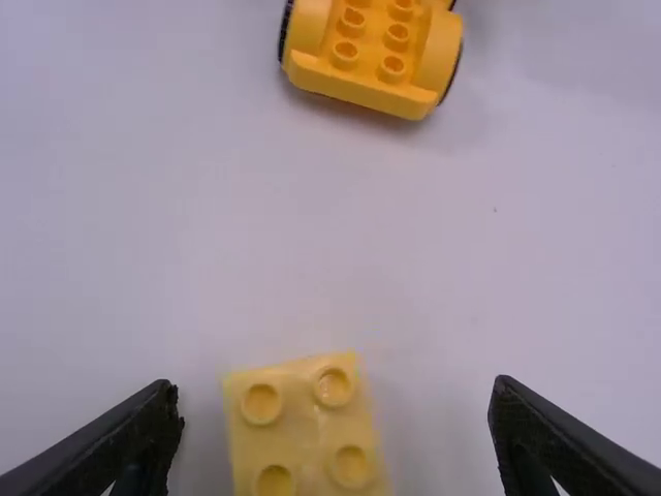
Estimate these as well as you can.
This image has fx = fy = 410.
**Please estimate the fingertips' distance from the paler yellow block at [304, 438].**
Roughly 0.011 meters

